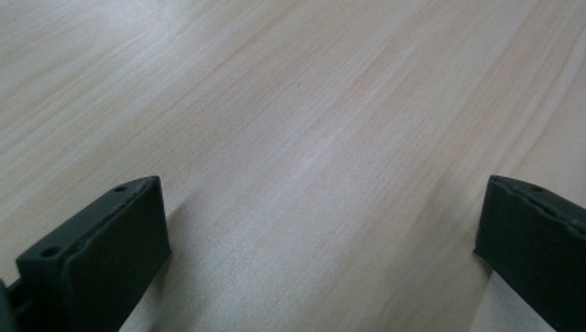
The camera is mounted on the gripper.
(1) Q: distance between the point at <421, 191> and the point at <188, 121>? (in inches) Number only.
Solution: 3.4
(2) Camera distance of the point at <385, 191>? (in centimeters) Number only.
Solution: 10.7
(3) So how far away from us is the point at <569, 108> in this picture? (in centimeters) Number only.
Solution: 12.3
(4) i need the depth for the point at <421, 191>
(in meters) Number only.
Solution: 0.107
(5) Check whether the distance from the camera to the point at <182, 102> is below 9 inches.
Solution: yes
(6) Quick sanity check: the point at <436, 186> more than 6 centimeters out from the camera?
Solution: yes
